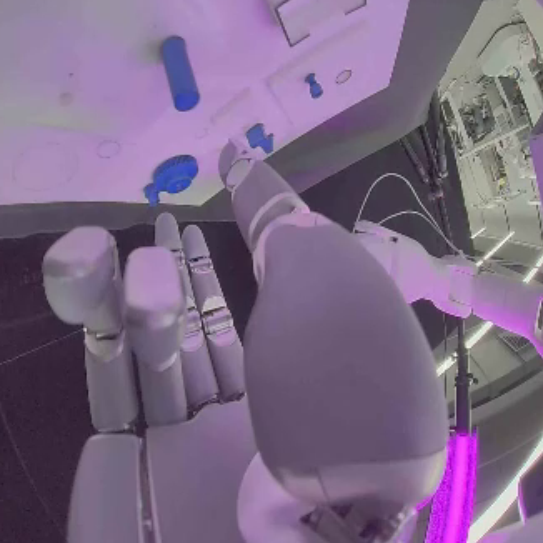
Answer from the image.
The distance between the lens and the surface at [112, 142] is 16.8 cm.
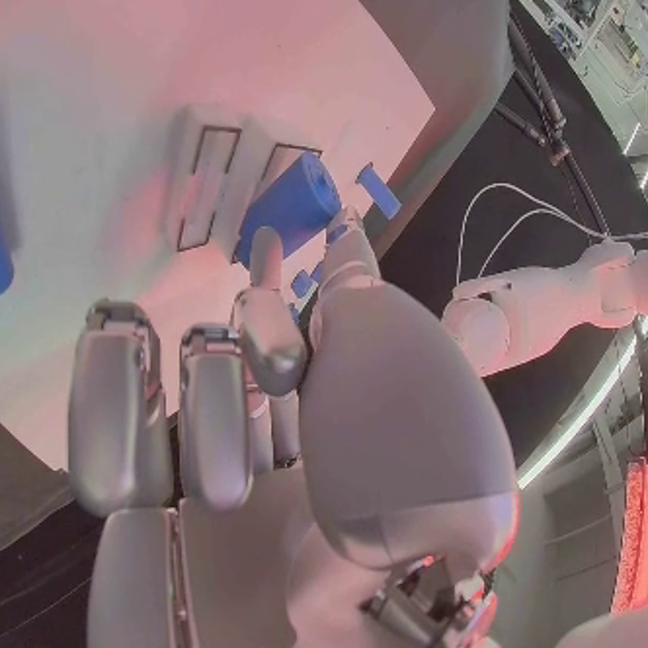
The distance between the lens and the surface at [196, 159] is 8.8 cm.
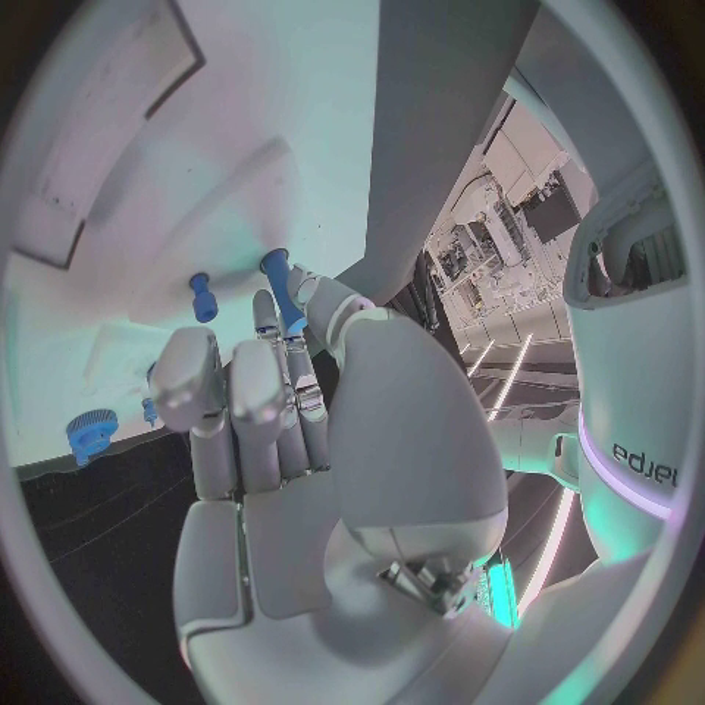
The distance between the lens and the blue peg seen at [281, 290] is 12.0 cm.
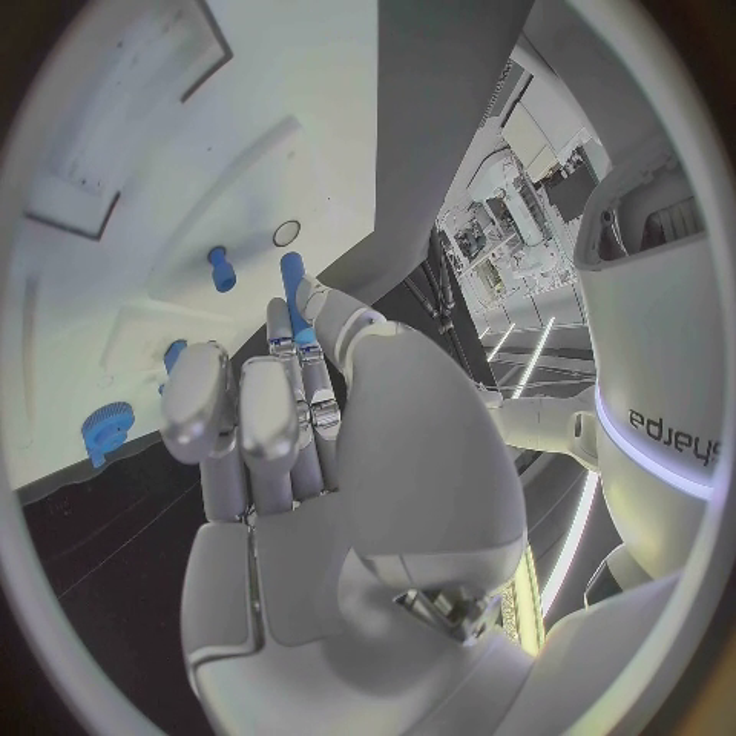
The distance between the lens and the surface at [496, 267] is 272.4 cm.
